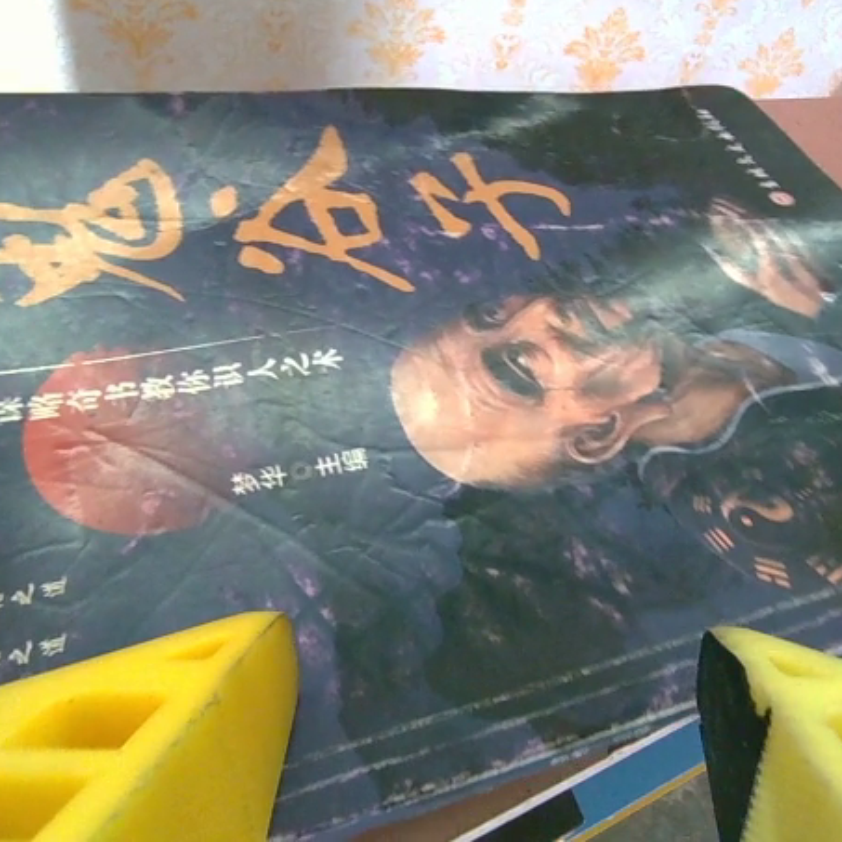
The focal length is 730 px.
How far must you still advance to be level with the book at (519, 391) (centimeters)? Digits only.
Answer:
5.2
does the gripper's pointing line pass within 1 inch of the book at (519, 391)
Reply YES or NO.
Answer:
YES
